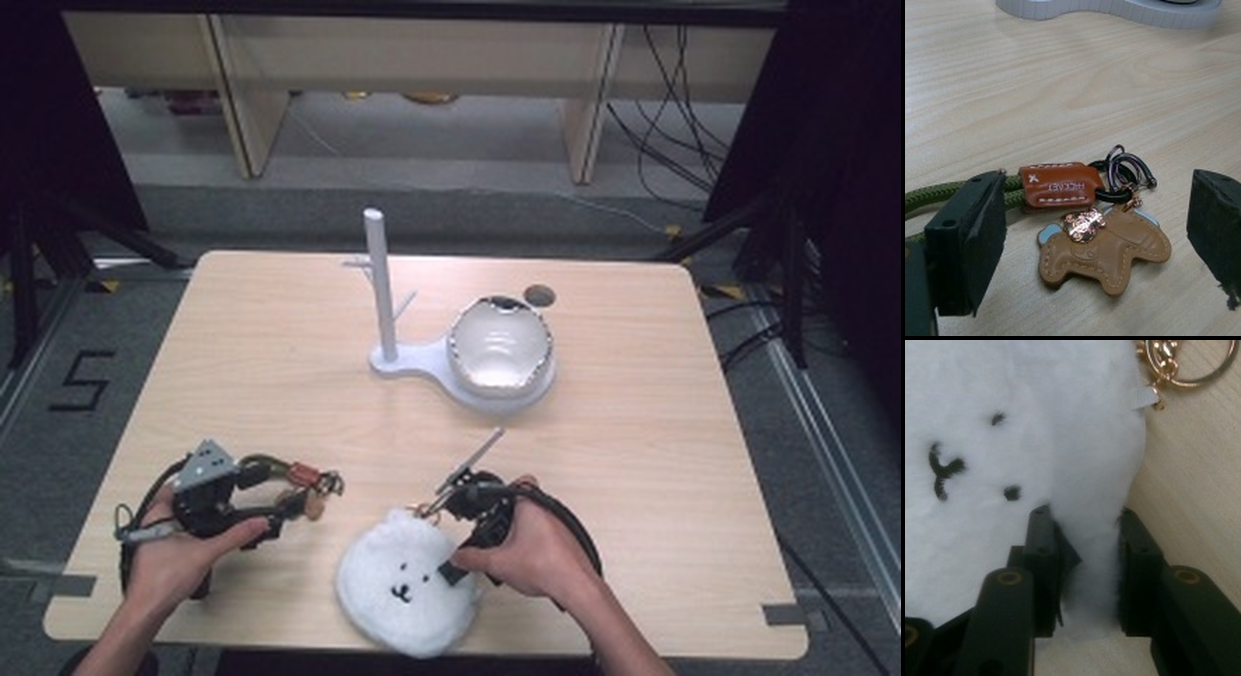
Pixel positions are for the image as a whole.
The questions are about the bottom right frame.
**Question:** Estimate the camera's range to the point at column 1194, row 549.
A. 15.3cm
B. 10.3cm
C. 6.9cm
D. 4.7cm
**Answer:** B

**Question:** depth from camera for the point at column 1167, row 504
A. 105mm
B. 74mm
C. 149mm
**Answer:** A

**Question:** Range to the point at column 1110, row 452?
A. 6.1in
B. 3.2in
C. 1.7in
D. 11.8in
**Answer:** B

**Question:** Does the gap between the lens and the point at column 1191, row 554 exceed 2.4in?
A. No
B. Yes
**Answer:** B

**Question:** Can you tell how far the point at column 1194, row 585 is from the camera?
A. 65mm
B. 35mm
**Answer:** A

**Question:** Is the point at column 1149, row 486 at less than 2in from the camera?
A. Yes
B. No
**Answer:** B

